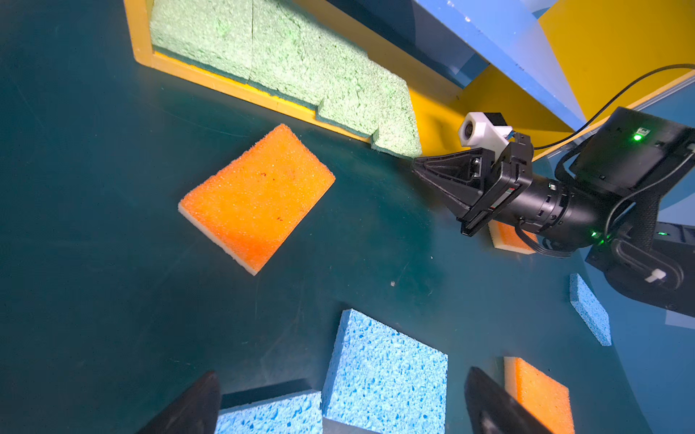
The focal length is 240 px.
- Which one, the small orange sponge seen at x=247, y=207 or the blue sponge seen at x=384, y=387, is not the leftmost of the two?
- The blue sponge
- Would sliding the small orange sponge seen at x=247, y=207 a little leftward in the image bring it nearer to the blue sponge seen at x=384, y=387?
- No
